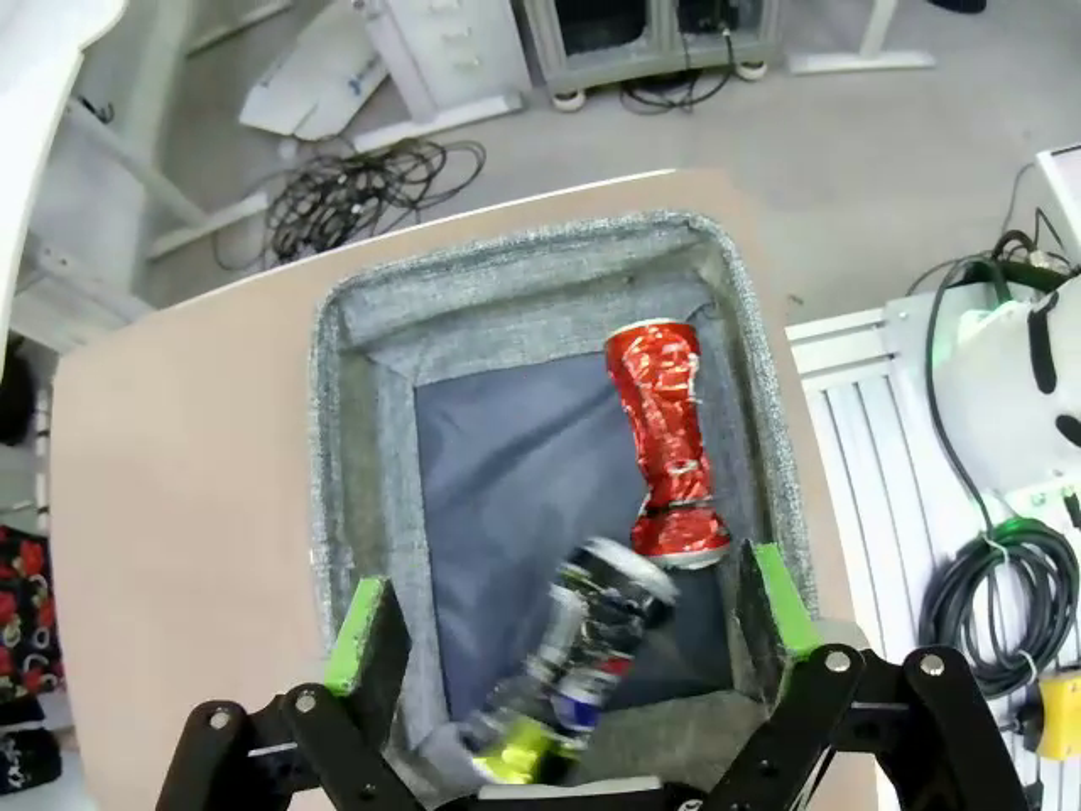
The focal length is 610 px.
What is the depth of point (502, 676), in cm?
32.2
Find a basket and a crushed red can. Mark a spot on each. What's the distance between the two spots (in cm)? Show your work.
Basket: at (509, 279), depth ~ 32.3 cm
Crushed red can: at (662, 440), depth ~ 29.7 cm
Gap across the image ~ 11.5 cm
Depth gap = 32.3 - 29.7 = 2.6 cm
Total distance = sqrt(gap across the image**2 + depth gap**2) = sqrt(11.5**2 + 2.6**2) = 11.8 cm
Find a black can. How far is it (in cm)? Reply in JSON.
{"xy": [583, 649], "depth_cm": 27.0}
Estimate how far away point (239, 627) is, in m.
0.357
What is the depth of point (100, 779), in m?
0.340
